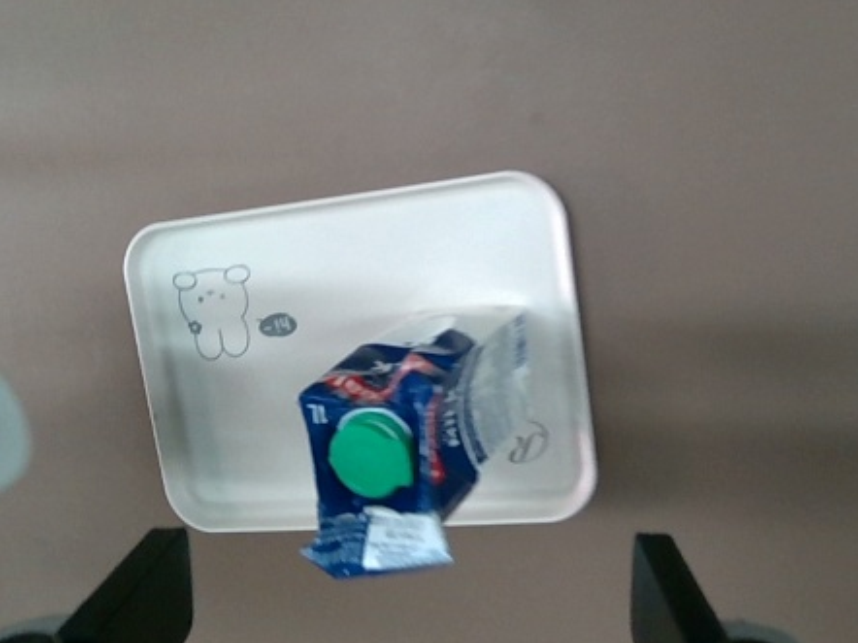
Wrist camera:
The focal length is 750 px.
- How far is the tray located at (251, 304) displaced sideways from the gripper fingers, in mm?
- From here, 135 mm left.
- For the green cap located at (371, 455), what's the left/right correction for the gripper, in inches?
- Should be 1.0 in left.
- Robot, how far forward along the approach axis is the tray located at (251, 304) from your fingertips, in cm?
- Looks like 35.6 cm.
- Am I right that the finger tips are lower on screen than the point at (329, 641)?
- No.
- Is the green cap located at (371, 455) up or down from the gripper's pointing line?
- It's down in the gripper's frame.
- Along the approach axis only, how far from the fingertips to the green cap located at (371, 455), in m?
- That'd be 0.126 m.
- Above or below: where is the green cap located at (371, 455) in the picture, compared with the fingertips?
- The green cap located at (371, 455) appears above the fingertips in the picture.
